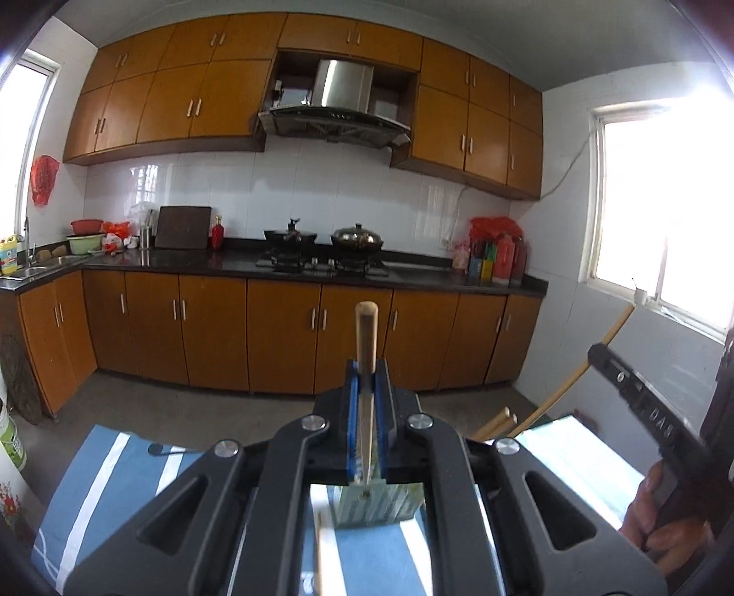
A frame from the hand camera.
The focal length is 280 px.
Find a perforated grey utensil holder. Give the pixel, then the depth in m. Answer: (x=374, y=507), 0.30 meters
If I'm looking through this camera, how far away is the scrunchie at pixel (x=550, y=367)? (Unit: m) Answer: There isn't a scrunchie in this view.
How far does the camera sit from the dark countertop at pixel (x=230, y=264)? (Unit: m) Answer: 1.32 meters
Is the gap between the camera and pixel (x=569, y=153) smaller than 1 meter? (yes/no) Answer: no
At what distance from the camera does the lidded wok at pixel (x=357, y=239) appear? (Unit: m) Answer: 1.51 meters
